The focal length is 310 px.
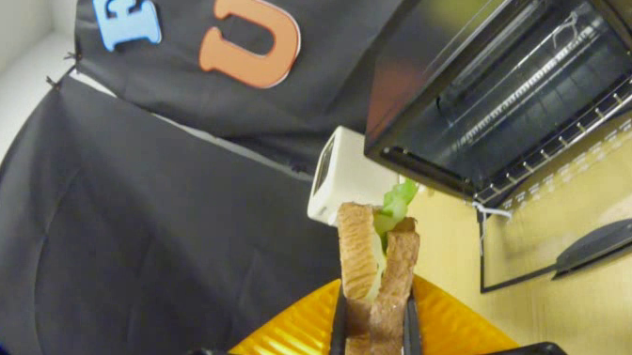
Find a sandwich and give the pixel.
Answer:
[376, 285]

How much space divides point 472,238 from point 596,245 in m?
0.203

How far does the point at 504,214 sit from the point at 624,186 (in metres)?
0.174

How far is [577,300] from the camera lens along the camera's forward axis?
0.182 meters

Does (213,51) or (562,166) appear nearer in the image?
(562,166)

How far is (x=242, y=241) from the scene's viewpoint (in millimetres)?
901

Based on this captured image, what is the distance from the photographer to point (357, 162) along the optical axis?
54.3 centimetres

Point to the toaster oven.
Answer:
(517,41)

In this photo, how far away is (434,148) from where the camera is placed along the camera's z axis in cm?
29.7

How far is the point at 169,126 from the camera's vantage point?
0.953 meters

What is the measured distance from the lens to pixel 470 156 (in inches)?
12.09

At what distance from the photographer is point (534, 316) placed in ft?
0.728

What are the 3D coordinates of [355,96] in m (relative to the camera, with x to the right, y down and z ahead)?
(0.096, -0.235, 0.748)

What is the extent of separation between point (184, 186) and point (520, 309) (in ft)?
3.003

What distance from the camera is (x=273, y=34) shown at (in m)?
0.679

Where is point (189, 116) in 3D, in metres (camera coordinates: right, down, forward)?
(-0.439, -0.227, 0.974)

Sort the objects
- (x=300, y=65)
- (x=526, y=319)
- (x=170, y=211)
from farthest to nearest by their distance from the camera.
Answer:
(x=170, y=211)
(x=300, y=65)
(x=526, y=319)

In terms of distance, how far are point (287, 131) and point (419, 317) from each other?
844mm

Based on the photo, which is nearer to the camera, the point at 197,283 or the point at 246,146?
the point at 197,283
